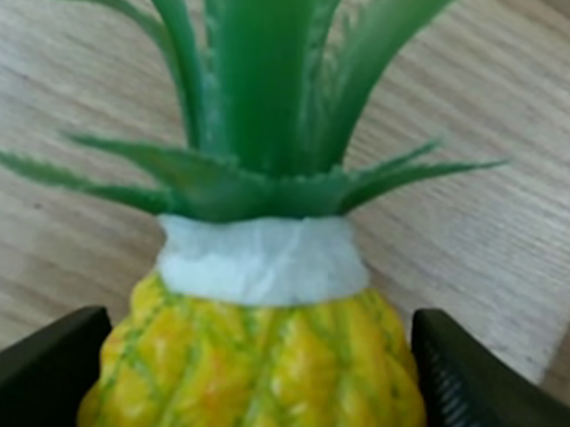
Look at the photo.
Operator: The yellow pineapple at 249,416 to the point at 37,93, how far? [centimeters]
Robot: 8.6
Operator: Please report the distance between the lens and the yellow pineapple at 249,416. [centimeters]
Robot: 8.2
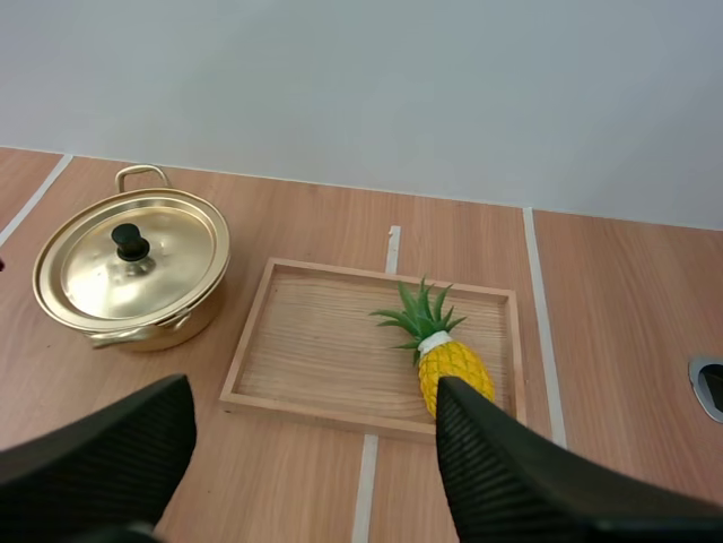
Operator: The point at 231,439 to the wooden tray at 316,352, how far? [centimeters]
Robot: 10.5
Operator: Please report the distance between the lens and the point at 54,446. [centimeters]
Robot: 7.3
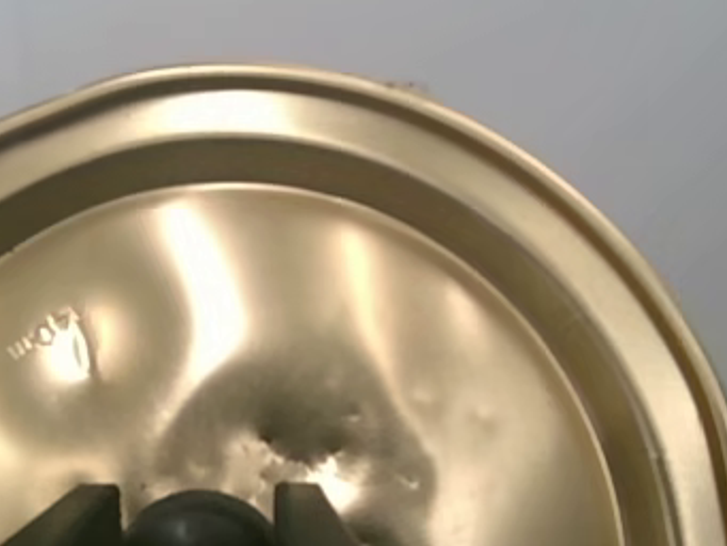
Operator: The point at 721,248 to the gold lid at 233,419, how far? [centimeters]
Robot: 43.6
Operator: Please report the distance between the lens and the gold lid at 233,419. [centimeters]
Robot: 14.1
